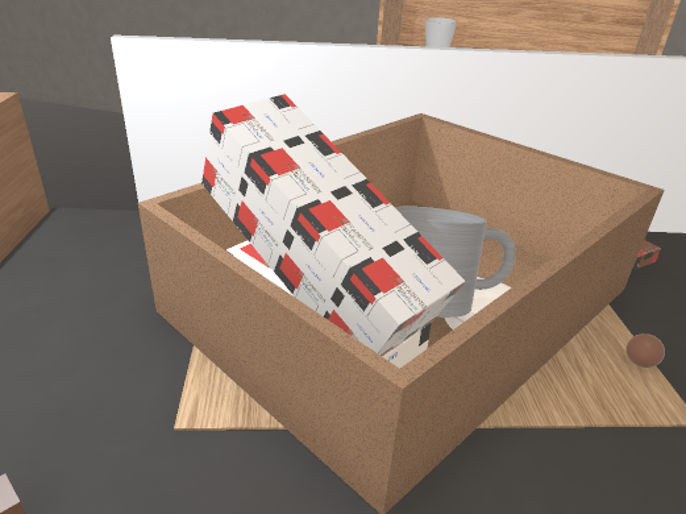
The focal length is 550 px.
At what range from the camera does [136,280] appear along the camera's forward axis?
0.59m

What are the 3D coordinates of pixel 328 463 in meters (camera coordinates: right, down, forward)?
(-0.011, 0.150, 0.400)

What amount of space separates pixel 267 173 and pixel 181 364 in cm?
20.4

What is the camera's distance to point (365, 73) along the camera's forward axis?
0.96 metres

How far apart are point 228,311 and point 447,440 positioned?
190 millimetres

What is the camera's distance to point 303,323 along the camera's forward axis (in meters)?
0.36

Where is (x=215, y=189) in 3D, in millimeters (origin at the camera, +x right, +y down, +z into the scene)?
(-105, -55, 452)

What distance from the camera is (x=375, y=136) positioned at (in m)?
0.66

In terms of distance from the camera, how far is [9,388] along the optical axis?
1.482 ft

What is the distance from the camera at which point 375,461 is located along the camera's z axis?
35.4cm

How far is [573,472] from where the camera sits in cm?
41.5

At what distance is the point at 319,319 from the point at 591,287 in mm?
290

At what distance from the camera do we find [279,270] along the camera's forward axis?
42.6cm

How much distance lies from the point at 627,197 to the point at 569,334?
0.16m

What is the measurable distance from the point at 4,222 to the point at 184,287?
0.31 metres

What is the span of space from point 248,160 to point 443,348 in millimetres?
190

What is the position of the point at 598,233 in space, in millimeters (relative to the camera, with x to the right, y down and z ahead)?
(213, -19, 474)

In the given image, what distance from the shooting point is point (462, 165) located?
0.70 m
